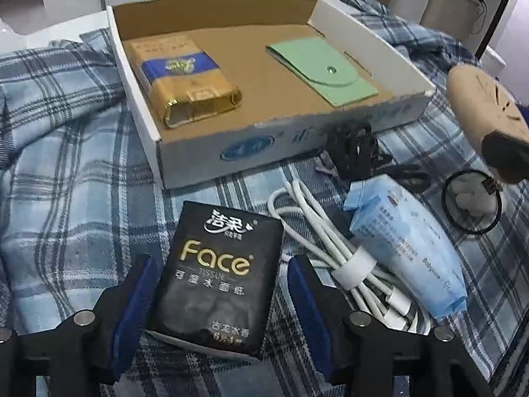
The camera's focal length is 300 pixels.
Question: Turn the image a quarter turn counterclockwise. Which of the black Face tissue pack or the tan bun-shaped soft toy would then be further right?
Answer: the black Face tissue pack

Question: If a vertical line is drawn on the image halfway between the tan bun-shaped soft toy and the black Face tissue pack, is the tan bun-shaped soft toy to its right or left?
Answer: right

Question: When the black Face tissue pack is pulled away from the tan bun-shaped soft toy, which side of the black Face tissue pack goes last, left or right?
Answer: right

Question: After rotating the image 180 degrees, would the tan bun-shaped soft toy be shown higher than the black Face tissue pack?
Answer: no

